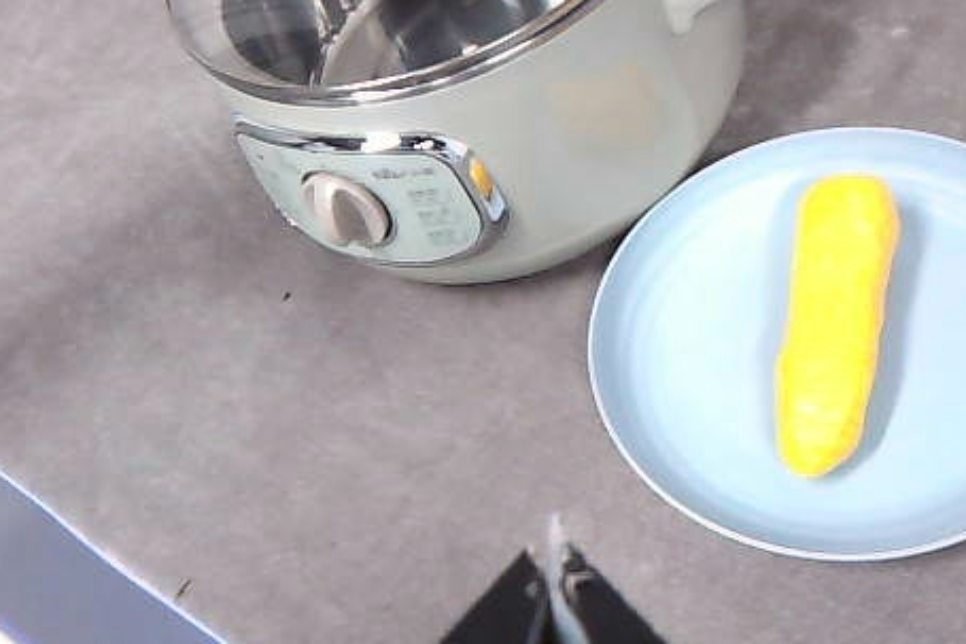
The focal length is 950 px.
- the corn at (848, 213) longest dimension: 12 centimetres.
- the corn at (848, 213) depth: 38 centimetres.
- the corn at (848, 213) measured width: 3 centimetres.
